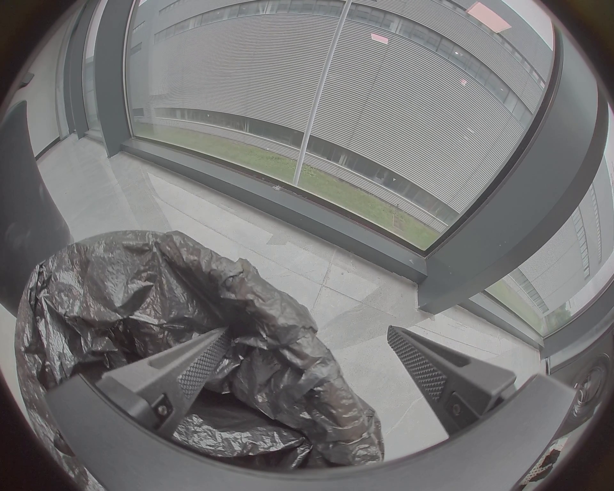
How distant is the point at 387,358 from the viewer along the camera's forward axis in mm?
282

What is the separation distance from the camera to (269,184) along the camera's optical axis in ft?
1.468

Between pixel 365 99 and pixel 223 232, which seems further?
pixel 223 232

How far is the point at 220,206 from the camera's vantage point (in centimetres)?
41.0

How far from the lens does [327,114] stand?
0.301m

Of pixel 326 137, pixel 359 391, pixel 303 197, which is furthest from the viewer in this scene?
pixel 303 197

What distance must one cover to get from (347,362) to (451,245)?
366mm

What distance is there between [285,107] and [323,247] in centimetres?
34.9

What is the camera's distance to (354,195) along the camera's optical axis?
407mm

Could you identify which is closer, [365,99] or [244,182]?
[365,99]

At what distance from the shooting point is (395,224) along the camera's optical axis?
0.416 m

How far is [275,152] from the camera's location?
401mm

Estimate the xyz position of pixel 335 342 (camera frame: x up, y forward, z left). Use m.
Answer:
(-0.181, 0.286, -0.054)

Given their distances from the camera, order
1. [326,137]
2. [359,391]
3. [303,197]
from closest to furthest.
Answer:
[359,391] < [326,137] < [303,197]

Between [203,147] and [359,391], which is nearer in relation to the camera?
[359,391]

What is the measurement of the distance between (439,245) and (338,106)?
0.428 m

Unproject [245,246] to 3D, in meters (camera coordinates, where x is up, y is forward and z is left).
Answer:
(-0.001, 0.358, 0.135)

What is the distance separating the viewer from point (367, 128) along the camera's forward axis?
29.5 centimetres

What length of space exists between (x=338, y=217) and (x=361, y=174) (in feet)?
0.409

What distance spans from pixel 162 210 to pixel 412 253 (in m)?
0.694

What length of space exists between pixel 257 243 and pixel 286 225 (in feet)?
0.304

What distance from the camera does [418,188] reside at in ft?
1.093

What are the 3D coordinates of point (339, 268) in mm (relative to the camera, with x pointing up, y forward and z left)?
(-52, 385, -77)
